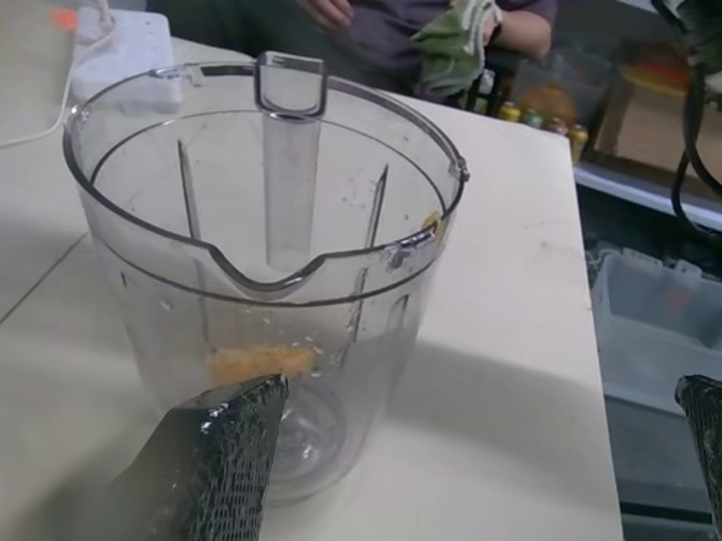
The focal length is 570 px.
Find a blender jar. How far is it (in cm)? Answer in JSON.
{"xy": [272, 201], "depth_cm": 26.1}
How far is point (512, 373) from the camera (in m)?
0.387
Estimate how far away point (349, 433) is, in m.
0.255
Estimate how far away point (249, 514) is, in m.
0.081
